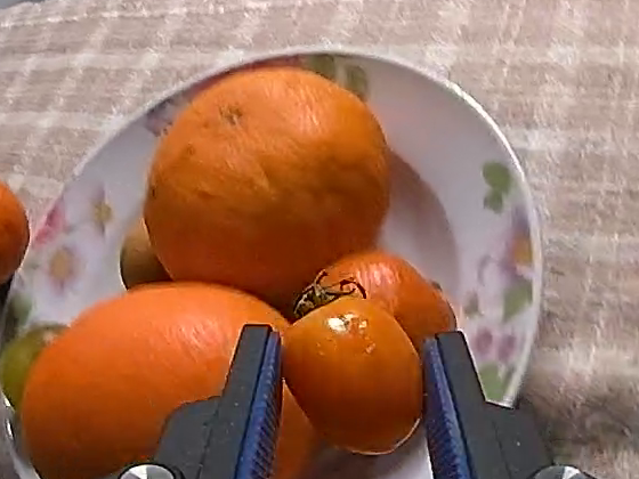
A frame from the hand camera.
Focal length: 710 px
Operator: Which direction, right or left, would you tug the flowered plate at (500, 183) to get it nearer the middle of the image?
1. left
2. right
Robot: 1
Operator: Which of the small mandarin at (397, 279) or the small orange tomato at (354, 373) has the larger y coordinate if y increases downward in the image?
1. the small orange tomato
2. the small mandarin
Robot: 1
